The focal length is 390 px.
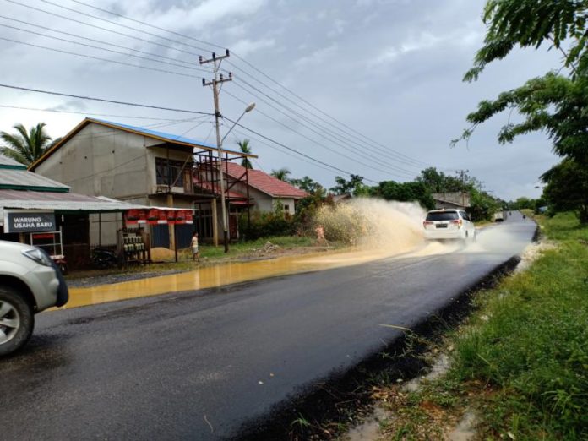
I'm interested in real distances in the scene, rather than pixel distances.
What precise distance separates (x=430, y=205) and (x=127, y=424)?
48175 millimetres

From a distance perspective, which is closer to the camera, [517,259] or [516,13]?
[516,13]

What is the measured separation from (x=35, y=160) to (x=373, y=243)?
2753 centimetres

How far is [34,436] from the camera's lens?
2.87m

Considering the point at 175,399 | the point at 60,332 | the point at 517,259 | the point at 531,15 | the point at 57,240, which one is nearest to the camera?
the point at 531,15

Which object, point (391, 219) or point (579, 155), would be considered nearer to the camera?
point (579, 155)

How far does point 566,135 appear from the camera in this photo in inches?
363

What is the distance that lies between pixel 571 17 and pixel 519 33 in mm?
300

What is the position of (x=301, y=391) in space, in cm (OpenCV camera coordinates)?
(7, 158, 362)

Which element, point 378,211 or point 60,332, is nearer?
point 60,332

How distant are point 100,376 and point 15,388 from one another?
28.5 inches

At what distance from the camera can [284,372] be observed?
403 centimetres

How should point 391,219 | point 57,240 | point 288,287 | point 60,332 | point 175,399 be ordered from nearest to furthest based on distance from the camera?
point 175,399, point 60,332, point 288,287, point 57,240, point 391,219

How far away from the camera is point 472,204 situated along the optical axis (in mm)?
72062

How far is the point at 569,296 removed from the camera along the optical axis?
575 centimetres

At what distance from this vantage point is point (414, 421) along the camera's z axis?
10.1ft

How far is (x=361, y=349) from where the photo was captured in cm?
471

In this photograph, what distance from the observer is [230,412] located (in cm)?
321

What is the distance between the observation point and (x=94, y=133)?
27.7 m

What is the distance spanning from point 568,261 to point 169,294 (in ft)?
33.1

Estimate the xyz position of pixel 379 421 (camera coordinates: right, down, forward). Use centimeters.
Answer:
(69, 162, 315)

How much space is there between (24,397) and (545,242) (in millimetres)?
21306

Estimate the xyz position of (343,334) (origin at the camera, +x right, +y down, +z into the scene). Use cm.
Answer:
(66, 152, 523)
